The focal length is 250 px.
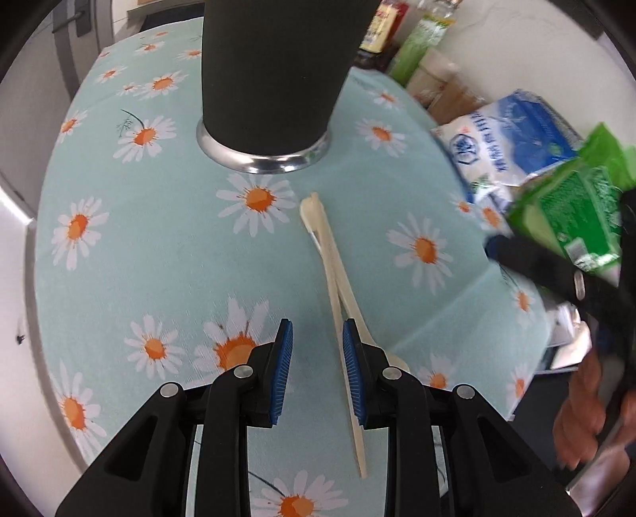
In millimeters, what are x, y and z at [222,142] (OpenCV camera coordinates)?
(-71, -91, 153)

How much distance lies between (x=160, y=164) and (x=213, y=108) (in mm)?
61

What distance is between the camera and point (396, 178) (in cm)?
20.3

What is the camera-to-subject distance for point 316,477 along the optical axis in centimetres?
10.6

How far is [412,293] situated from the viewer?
0.165 metres

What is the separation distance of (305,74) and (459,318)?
0.201 meters

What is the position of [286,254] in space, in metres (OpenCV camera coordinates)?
(-0.020, -0.007, 0.150)

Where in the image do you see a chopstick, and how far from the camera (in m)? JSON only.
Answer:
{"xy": [342, 278], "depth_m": 0.150}

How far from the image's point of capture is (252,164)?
16.2cm

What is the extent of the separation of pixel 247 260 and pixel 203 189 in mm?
62

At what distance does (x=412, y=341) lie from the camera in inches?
6.00

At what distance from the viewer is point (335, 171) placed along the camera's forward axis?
0.186 metres

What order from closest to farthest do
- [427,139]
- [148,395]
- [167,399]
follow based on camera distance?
[167,399], [148,395], [427,139]

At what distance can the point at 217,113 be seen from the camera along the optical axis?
13.2cm

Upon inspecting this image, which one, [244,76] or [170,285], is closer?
[244,76]

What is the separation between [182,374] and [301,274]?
93 millimetres

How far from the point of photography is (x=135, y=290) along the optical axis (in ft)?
0.383

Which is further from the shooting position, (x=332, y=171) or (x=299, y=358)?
(x=332, y=171)
